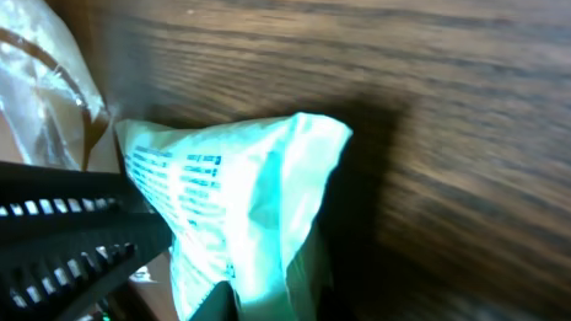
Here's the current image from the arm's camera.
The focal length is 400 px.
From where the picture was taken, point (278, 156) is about 0.073 meters away.
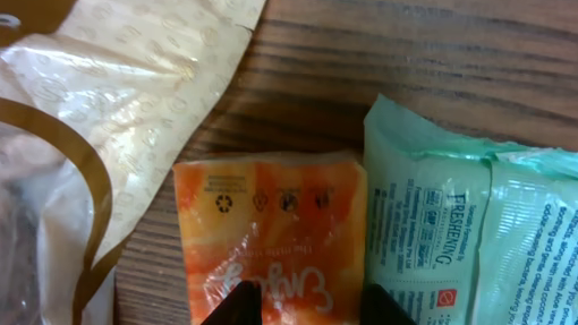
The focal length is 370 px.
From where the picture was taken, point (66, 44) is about 0.093 meters away.
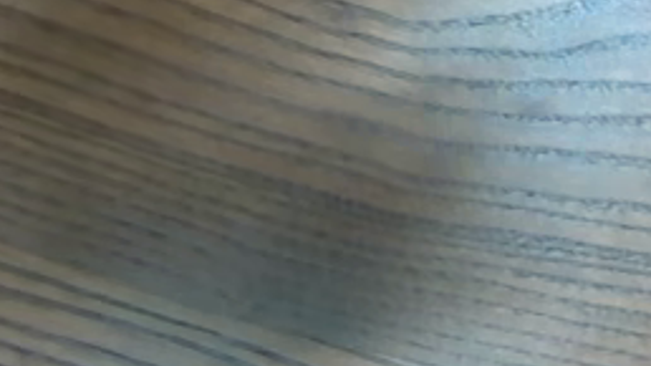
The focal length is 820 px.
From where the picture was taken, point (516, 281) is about 0.217 meters away.
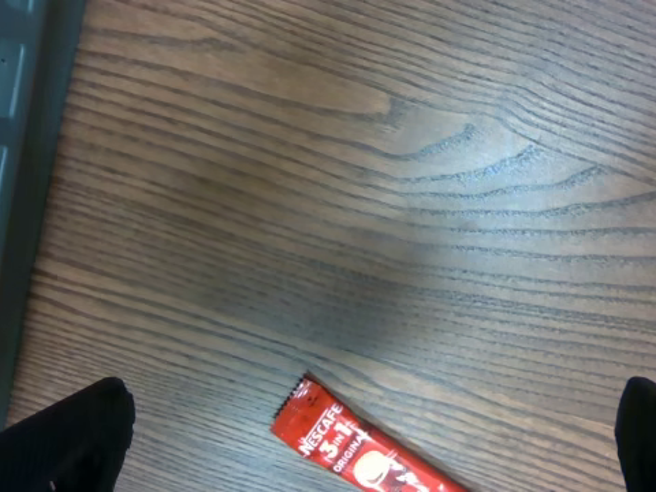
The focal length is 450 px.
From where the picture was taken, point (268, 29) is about 0.198 meters away.
